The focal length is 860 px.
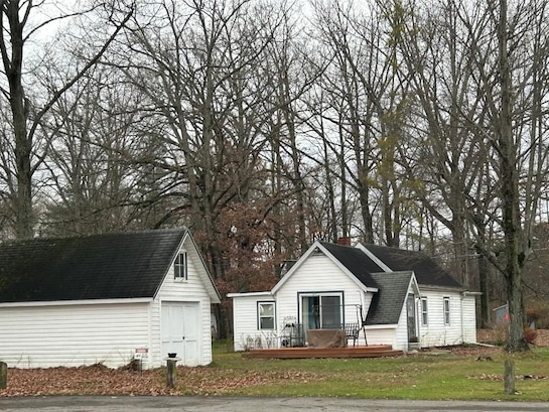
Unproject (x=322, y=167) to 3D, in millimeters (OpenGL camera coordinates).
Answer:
(3004, 2379, -53341)

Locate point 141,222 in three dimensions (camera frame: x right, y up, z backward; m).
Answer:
(-8.03, -0.97, -51.71)

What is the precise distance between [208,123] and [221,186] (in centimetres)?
547

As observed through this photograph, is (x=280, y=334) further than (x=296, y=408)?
Yes

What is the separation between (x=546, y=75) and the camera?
1162 inches

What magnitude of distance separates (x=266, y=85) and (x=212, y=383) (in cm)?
2594

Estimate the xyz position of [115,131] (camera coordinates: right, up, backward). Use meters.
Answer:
(-7.85, 3.68, -42.24)

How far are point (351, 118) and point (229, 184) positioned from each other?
8.45 metres

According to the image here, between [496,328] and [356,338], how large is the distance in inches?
488

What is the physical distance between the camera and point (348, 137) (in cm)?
5167

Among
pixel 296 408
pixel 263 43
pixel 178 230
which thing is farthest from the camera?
pixel 263 43

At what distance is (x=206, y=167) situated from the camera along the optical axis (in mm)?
43971

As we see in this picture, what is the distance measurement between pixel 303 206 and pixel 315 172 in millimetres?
2187

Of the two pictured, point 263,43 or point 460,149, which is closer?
point 460,149

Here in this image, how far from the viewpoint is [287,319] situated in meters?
36.9

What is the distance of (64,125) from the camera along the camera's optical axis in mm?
45217

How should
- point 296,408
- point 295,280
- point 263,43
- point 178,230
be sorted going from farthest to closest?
point 263,43
point 295,280
point 178,230
point 296,408

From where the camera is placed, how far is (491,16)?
29.7 metres

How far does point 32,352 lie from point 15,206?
77.8 feet

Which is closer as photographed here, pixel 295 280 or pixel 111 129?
pixel 295 280

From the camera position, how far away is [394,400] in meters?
17.7

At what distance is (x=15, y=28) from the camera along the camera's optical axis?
1320 inches

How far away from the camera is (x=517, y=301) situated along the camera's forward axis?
3075 centimetres
